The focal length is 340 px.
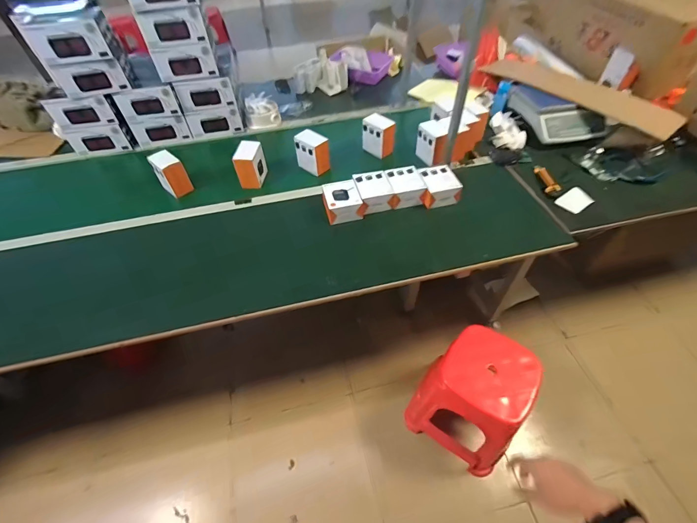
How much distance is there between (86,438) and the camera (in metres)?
1.257

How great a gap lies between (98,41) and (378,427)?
152.4cm

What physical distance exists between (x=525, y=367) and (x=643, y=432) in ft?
2.472

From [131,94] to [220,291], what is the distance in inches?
27.35

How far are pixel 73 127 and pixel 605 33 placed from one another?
2.009 m

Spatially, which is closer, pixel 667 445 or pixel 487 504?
pixel 487 504

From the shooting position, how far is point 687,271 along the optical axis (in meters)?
1.584

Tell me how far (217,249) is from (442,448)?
3.449 feet

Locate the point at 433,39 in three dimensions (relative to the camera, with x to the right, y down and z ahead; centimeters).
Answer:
(60.4, -158.0, 240.4)

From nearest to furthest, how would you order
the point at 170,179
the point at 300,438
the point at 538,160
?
the point at 170,179
the point at 538,160
the point at 300,438

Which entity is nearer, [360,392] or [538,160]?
[538,160]

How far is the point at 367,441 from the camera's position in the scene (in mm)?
1254

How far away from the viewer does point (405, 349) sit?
4.484ft

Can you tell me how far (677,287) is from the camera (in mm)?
1552

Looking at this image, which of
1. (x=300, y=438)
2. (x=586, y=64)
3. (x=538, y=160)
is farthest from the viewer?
(x=586, y=64)

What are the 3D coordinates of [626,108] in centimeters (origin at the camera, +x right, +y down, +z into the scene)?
(97.4, -53.6, 118.6)

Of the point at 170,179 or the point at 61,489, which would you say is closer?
the point at 170,179

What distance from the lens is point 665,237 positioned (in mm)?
1603

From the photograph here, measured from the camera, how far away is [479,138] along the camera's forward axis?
119.6 cm

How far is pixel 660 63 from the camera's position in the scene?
4.194 feet

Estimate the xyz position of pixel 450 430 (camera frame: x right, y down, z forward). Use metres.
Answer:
(0.350, 0.580, 1.160)

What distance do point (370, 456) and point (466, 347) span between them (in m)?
0.566

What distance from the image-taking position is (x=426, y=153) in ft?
3.682
